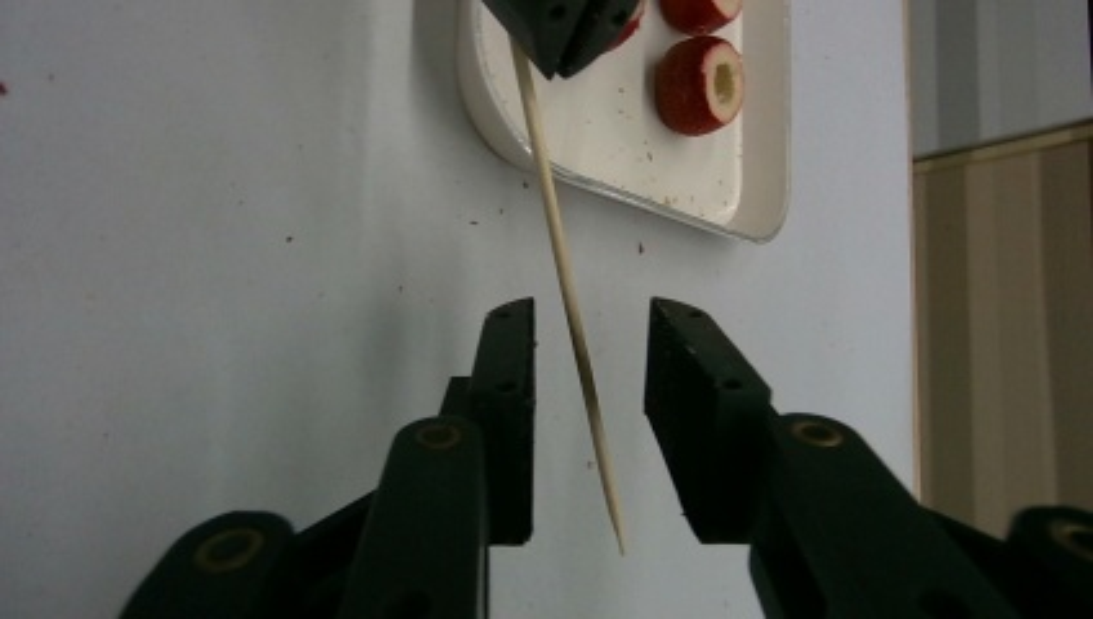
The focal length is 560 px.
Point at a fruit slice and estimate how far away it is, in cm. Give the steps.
Position in the image: (699, 70)
Opposite edges: (699, 37), (699, 132)
Size in pixels = 132 - 37 = 95 px
Real size: about 2.9 cm
Depth = focal length * real size / size in pixels = 560 * 2.9 / 95 = 17.1 cm
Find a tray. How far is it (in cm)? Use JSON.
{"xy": [712, 179], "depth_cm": 21.2}
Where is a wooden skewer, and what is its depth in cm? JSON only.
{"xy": [532, 119], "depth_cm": 9.8}
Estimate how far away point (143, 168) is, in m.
0.095
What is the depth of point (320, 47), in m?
0.116
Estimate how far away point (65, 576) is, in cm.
8.6
